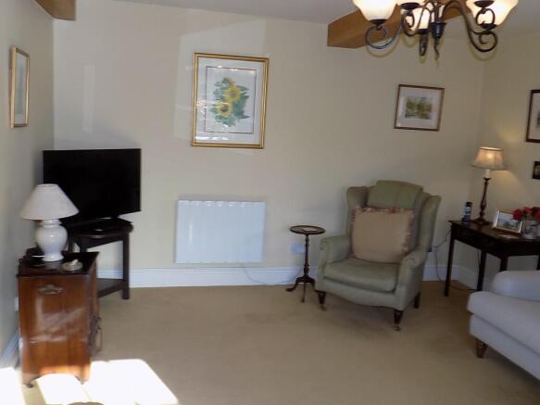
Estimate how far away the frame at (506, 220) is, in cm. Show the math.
Endpoints: (493, 218), (521, 225)
Physical size ≈ 25.2 cm
Size in the image = √((521 − 493)² + (225 − 218)²) = 29 px
Focal length ≈ 470 px
Distance = focal length × physical size ÷ size in the image = 470 × 25.2 ÷ 29 = 408.4 cm
